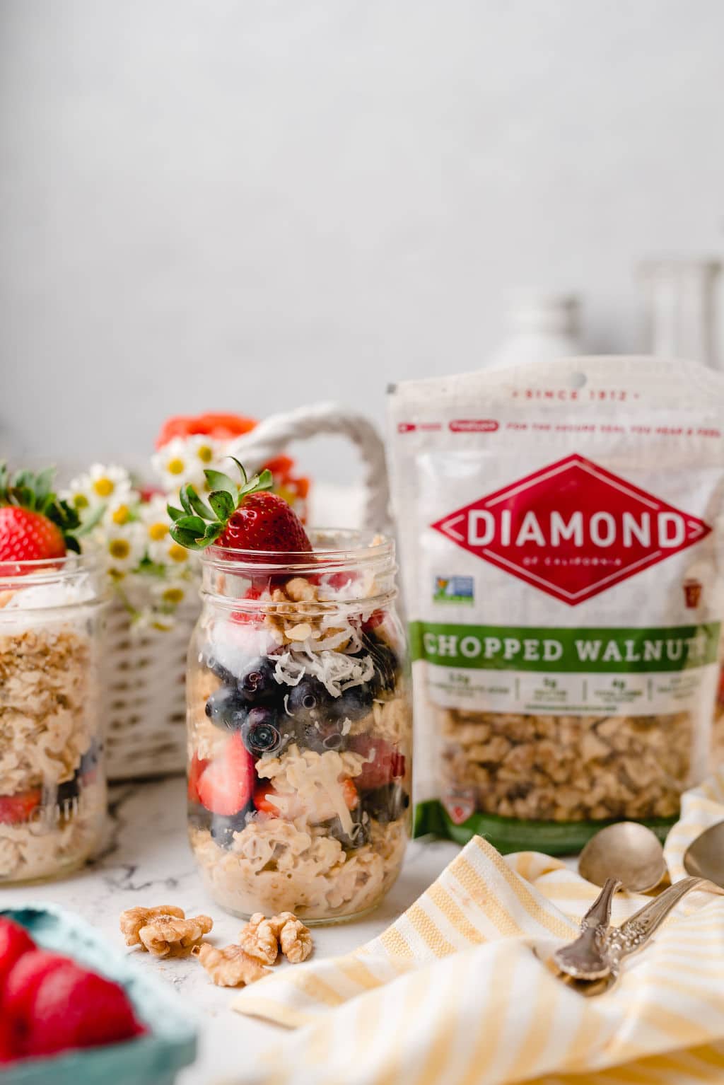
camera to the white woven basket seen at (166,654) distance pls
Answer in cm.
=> around 69.9 cm
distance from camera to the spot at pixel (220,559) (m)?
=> around 0.573 m
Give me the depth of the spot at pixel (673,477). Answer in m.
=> around 0.650 m
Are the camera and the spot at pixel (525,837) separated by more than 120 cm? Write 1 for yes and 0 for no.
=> 0
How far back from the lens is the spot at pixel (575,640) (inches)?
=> around 25.5 in
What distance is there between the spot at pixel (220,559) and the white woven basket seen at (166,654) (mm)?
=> around 137 mm
